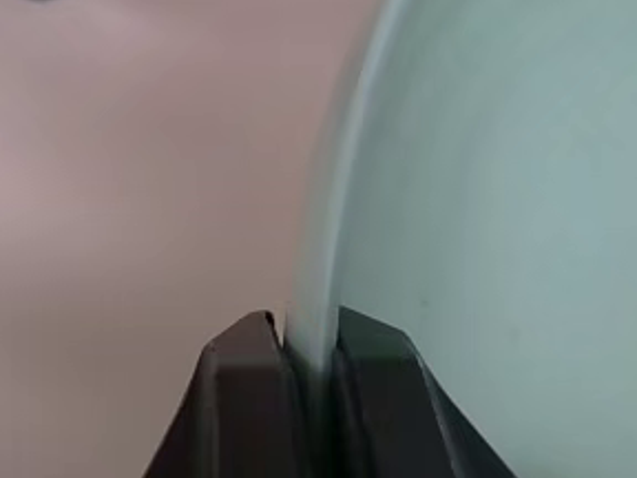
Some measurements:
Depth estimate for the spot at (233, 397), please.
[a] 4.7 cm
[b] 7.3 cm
b

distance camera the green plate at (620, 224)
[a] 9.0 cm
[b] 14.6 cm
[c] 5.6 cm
b

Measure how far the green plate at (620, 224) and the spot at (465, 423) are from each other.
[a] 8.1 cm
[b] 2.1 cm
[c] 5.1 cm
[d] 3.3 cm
a

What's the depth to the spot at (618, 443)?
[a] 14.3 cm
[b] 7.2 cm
a

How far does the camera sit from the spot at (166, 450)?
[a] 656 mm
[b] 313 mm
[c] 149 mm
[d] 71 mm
d

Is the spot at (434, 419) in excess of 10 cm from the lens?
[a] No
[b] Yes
a

